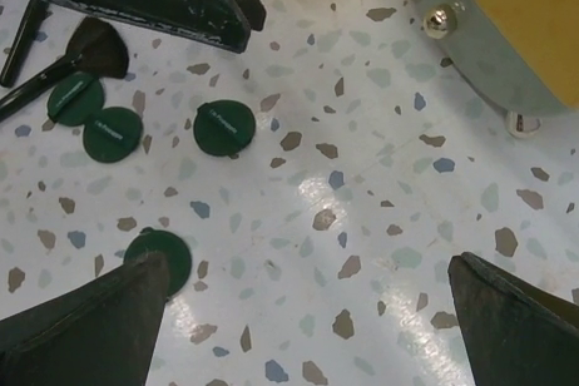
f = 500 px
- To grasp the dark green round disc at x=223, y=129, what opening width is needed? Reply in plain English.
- The true width of the dark green round disc at x=223, y=129 is 51 millimetres.
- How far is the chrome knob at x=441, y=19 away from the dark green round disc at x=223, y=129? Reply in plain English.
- The segment joining the chrome knob at x=441, y=19 and the dark green round disc at x=223, y=129 has a length of 182 millimetres.
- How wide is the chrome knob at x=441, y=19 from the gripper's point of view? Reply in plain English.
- The span of the chrome knob at x=441, y=19 from edge to edge is 21 millimetres.
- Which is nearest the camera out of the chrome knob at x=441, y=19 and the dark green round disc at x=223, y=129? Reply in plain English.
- Looking at the chrome knob at x=441, y=19 and the dark green round disc at x=223, y=129, what sits nearer the lens is the chrome knob.
